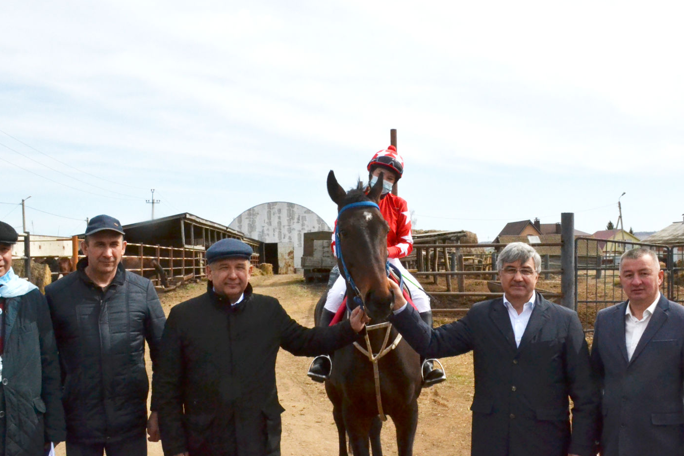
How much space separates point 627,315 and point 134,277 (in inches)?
98.4

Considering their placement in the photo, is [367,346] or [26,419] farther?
[367,346]

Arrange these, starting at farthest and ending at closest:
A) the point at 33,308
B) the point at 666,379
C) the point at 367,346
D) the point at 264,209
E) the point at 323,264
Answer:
the point at 264,209 > the point at 323,264 > the point at 367,346 > the point at 33,308 > the point at 666,379

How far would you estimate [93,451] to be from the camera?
9.77 ft

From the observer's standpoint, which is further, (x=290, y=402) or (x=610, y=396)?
(x=290, y=402)

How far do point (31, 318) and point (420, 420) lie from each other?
441cm

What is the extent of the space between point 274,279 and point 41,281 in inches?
491

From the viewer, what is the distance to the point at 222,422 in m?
2.72

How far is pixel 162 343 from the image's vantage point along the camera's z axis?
111 inches

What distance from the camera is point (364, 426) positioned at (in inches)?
149

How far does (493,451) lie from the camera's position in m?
2.65

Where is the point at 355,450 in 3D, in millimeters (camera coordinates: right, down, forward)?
(87, 1400, 3739)

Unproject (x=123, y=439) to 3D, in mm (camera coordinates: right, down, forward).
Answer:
(-1046, 1021, 2948)

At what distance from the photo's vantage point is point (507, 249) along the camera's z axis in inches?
108

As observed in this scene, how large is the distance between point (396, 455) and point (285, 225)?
1355 inches

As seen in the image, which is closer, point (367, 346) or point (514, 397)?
point (514, 397)

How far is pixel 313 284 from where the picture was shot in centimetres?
2147

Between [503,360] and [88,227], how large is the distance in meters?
2.12

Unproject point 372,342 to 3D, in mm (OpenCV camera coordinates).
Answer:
(194, 704, 3660)

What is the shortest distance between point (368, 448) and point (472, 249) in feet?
53.4

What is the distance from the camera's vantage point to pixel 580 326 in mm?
2783

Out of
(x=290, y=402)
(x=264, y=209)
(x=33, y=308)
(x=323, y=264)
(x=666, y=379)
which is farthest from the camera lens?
(x=264, y=209)

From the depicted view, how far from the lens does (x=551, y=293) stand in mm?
9379
